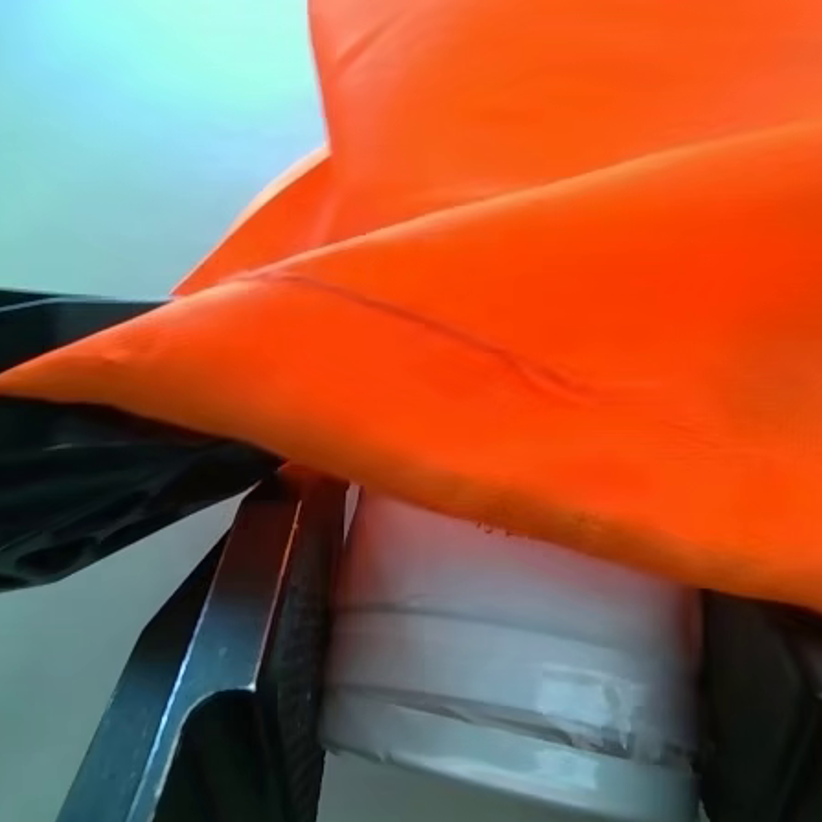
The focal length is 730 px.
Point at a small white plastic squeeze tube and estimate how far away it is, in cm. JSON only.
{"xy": [508, 672], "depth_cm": 6.6}
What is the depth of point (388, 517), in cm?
7.8
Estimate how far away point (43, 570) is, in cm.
8.2
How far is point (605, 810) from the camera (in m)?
0.063
